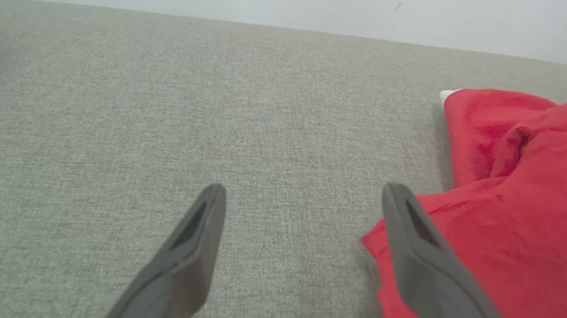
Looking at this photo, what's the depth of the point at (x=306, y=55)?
Around 34.8 centimeters.
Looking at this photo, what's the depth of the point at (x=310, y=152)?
Around 23.3 centimeters.
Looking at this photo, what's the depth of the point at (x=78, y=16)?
Around 35.9 centimeters.
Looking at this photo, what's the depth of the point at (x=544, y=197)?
Around 17.2 centimeters.
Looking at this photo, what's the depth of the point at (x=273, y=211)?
Around 19.5 centimeters.
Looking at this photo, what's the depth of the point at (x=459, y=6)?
Around 60.8 centimeters.
